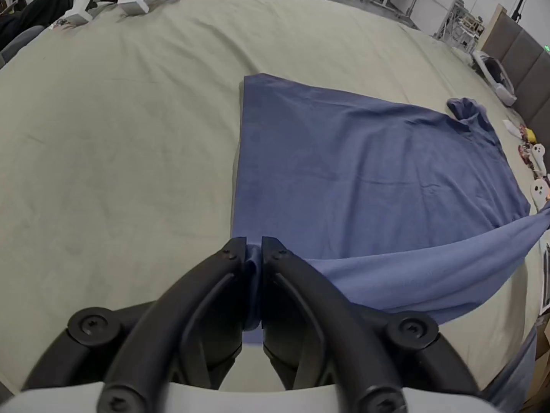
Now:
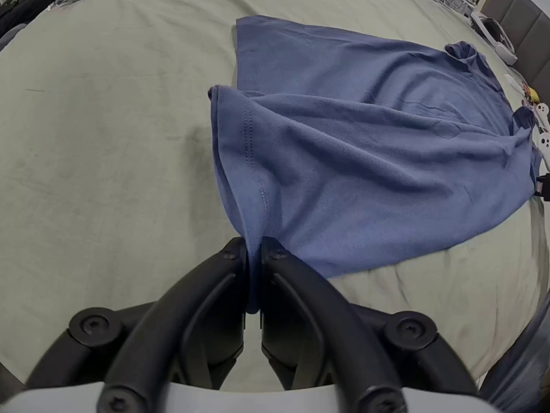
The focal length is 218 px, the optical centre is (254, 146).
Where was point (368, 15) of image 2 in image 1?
[372, 70]
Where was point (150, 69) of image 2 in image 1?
[151, 139]
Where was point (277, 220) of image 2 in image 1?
hidden
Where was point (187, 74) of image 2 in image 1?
[188, 152]
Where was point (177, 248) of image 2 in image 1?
hidden
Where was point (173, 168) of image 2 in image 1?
[178, 258]
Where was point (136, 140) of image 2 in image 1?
[140, 224]
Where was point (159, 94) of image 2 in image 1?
[161, 174]
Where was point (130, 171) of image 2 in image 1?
[136, 256]
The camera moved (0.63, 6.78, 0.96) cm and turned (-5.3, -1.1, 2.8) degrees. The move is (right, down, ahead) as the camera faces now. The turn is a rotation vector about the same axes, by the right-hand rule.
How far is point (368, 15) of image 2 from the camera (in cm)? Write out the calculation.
In image 1: (372, 70)
Lens distortion: too large to triangulate
Depth ≈ 35.7 cm
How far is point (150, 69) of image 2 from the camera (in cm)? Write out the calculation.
In image 1: (151, 139)
Lens distortion: too large to triangulate
Depth ≈ 23.0 cm
